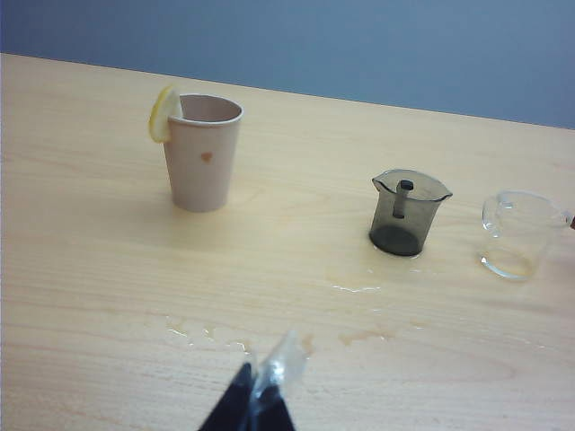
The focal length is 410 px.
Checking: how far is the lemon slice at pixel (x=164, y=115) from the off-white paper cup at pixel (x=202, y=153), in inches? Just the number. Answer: 1.7
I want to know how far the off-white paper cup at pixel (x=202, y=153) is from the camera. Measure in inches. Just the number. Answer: 13.6
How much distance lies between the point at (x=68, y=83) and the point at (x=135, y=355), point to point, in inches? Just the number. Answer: 21.5
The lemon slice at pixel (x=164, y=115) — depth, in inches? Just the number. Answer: 12.7
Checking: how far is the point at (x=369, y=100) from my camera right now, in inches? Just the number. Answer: 29.5
